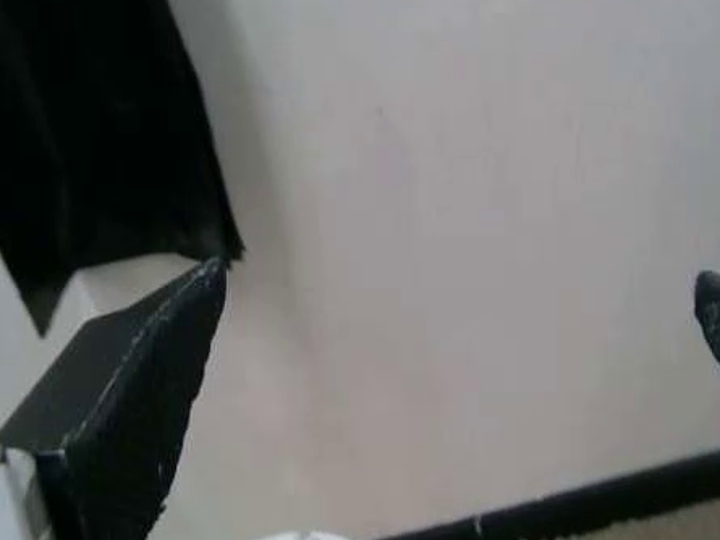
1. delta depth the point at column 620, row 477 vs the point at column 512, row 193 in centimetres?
9.8
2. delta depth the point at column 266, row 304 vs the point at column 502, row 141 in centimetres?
9.2
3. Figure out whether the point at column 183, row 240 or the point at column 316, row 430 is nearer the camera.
point at column 183, row 240
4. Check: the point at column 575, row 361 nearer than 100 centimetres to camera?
yes
